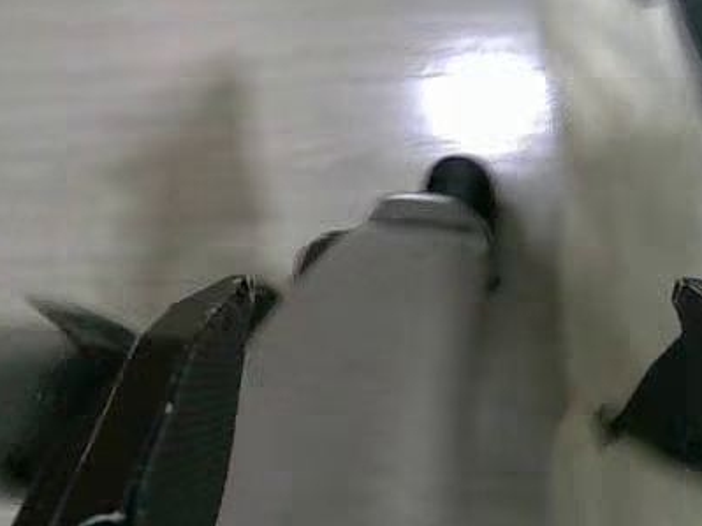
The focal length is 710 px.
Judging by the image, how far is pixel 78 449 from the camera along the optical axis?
2.97 inches

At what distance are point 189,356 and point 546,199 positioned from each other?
55.9 cm

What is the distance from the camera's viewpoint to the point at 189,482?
0.274 ft

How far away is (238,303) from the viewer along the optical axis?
10.7 centimetres

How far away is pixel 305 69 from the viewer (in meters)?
0.651

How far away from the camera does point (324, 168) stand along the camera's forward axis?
0.658m

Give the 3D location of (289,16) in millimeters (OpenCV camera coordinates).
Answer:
(-56, -228, 648)

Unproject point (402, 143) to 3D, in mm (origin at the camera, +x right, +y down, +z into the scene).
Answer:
(47, -109, 635)

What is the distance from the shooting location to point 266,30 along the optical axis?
2.153 ft

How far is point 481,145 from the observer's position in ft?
2.022

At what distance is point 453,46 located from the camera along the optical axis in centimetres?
61.1

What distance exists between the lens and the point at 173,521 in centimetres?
7.9

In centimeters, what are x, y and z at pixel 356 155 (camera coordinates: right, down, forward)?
(0.6, -9.9, 64.8)
